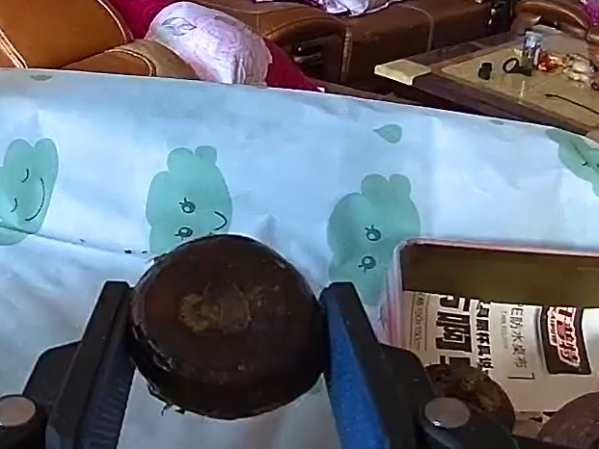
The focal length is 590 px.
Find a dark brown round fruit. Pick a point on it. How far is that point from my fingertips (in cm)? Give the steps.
Where the fingertips would meet: pixel (229, 309), depth ≈ 12.9 cm
Dark brown round fruit: pixel (230, 336), depth ≈ 10.4 cm
Ahead = object depth − fingertip depth = 10.4 − 12.9 = -2.5 cm
Right of the fingertips ≈ 0.0 cm
Down from the fingertips ≈ -0.2 cm
Straight-line distance = √(ahead² + right² + down²) = √((-2.5)² + 0.0² + (-0.2)²) = 2.5 cm
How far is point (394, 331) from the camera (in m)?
0.19
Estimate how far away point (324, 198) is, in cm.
27.9
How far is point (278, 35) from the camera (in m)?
2.04
